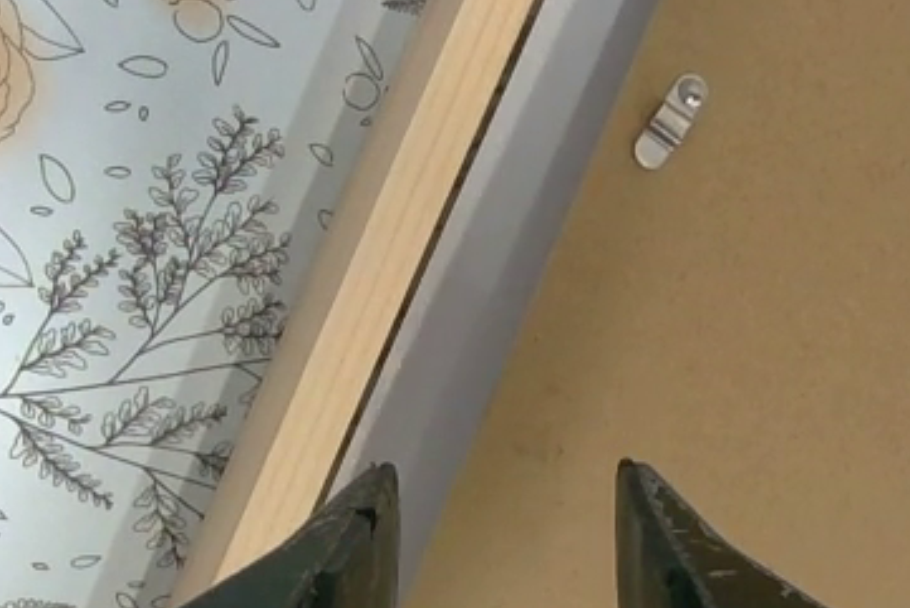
the small metal clip along-axis offset from the fingertips = 9.8 cm
the small metal clip horizontal offset from tool tip = right 3.6 cm
